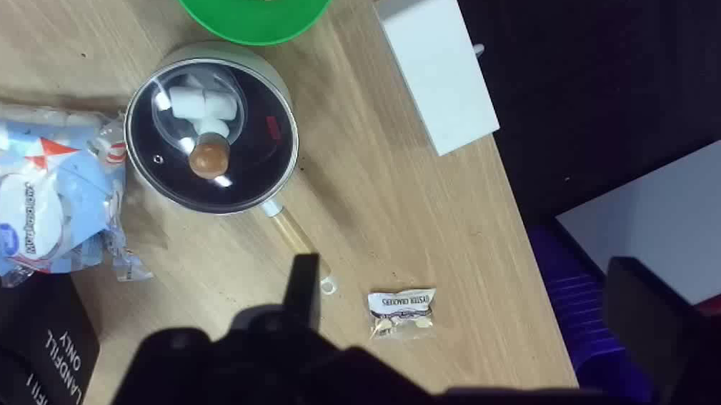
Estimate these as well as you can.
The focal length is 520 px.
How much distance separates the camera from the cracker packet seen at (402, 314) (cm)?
The depth of the cracker packet seen at (402, 314) is 78.3 cm.
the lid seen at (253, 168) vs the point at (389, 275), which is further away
Of the pair the lid seen at (253, 168) and the point at (389, 275), the one farther out is the point at (389, 275).
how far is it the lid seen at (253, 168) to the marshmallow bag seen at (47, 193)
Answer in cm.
The actual distance between the lid seen at (253, 168) and the marshmallow bag seen at (47, 193) is close to 20.9 cm.
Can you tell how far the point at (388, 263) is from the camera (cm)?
The point at (388, 263) appears at a camera distance of 74.3 cm.
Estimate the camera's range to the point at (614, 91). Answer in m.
From the lens, the point at (614, 91) is about 1.465 m away.
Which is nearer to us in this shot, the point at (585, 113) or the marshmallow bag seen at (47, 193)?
Of the point at (585, 113) and the marshmallow bag seen at (47, 193), the camera is closer to the marshmallow bag seen at (47, 193).
